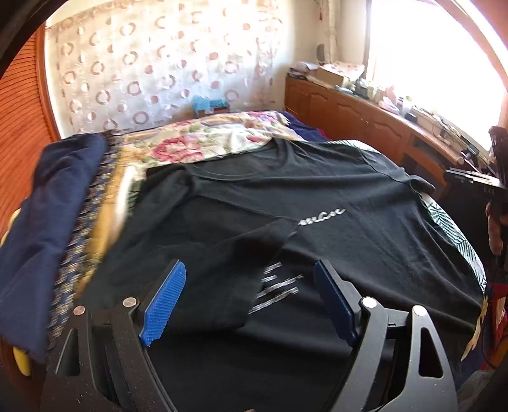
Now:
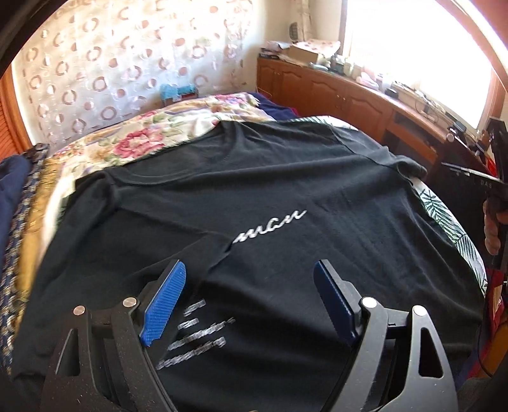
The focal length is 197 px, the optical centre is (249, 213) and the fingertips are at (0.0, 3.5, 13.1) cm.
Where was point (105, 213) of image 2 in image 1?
[186, 198]
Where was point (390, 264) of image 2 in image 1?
[403, 251]
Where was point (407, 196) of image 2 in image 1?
[417, 206]
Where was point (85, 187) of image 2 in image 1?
[165, 175]
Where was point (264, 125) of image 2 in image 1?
[309, 145]
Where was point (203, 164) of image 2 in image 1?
[265, 170]
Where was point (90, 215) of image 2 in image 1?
[174, 197]
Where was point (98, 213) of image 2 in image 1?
[181, 196]
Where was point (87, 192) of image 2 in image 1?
[168, 179]
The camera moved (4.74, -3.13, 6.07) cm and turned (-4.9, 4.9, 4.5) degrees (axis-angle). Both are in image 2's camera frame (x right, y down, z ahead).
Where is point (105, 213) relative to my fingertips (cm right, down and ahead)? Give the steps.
Same point in image 1: (186, 198)
Lens distortion: too large to triangulate
Depth by eye ≈ 15.8 cm
Right of the camera ≈ -14.4 cm
Down from the camera ≈ 0.1 cm
Offset = (right, down, depth) − fingertips = (-14.4, 0.1, 15.8) − (0.0, 3.5, 13.1) = (-14.4, -3.4, 2.7) cm
Is that point where the fingertips would close? no
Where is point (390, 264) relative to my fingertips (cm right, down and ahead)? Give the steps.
Same point in image 1: (403, 251)
Lens distortion: too large to triangulate
Depth by eye ≈ 14.2 cm
Right of the camera ≈ 13.0 cm
Down from the camera ≈ 4.7 cm
Offset = (right, down, depth) − fingertips = (13.0, 4.7, 14.2) − (0.0, 3.5, 13.1) = (13.0, 1.2, 1.1) cm
Is that point where the fingertips would close? no
